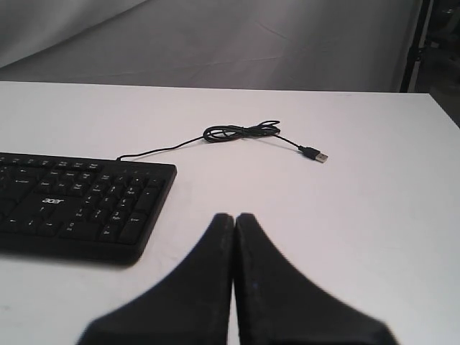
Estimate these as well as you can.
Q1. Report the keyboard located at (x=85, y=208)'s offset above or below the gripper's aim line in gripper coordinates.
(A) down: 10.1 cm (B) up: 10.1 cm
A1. A

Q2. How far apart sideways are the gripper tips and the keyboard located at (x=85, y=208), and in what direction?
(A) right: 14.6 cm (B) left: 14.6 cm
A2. B

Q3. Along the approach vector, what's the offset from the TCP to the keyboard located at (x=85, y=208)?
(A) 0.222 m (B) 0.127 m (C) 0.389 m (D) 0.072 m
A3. A

